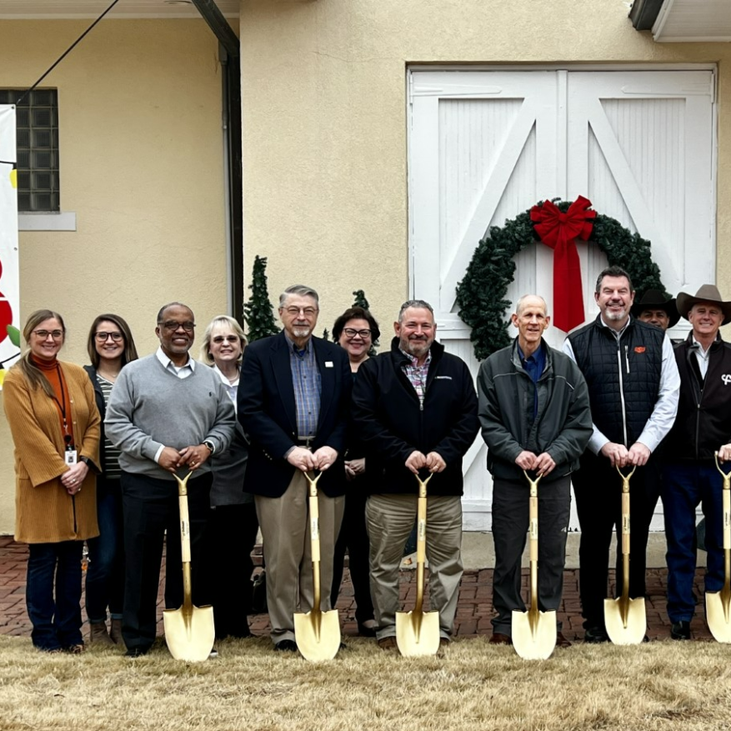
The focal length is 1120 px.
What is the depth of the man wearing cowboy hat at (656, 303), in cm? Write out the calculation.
Endpoints: (634, 300), (679, 319)
Physical size ≈ 30.7 cm
Size in pixels = √((679 − 634)² + (319 − 300)²) = 49 px
Distance = focal length × physical size / size in pixels = 1120 × 30.7 / 49 = 701.7 cm
